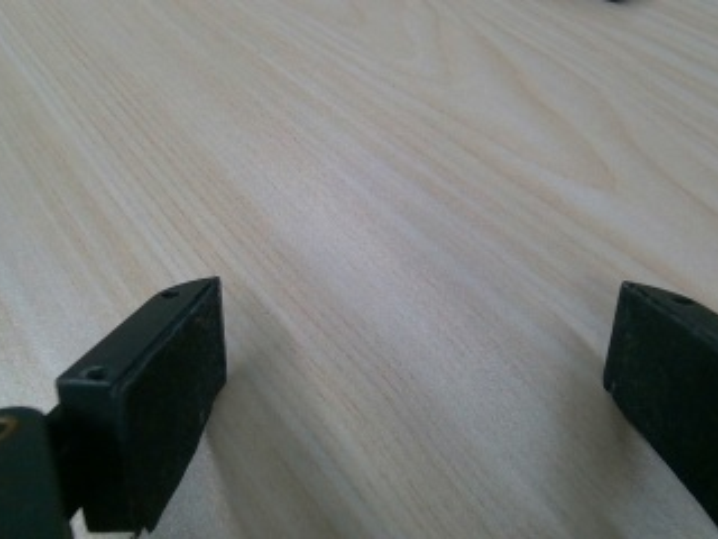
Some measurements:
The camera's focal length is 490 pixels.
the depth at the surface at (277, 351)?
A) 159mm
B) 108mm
B
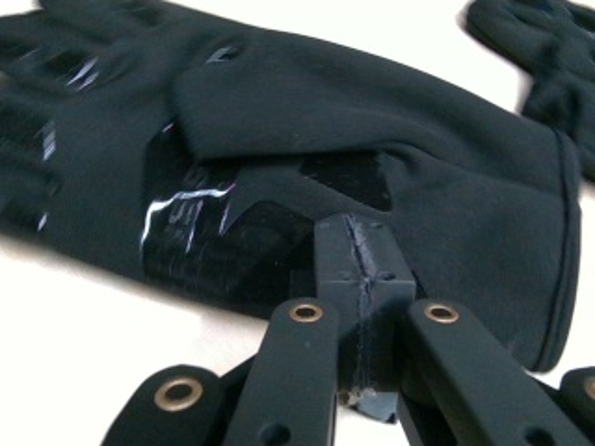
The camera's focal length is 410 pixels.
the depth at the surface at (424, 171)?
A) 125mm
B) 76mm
A
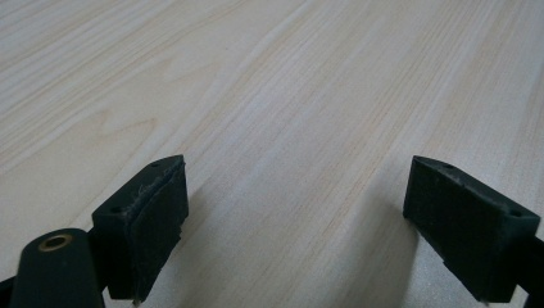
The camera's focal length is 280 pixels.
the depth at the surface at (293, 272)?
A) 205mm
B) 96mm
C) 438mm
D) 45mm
B
